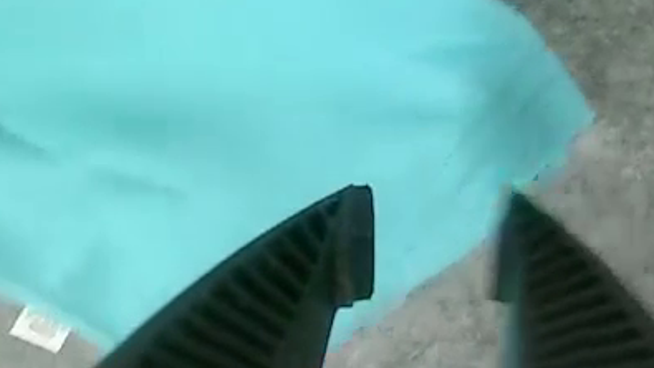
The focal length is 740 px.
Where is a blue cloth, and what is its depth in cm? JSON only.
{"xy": [161, 29], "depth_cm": 18.7}
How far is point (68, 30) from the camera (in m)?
0.186
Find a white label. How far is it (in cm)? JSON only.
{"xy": [32, 327], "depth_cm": 21.7}
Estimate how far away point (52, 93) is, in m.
0.191
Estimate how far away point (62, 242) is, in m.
0.205
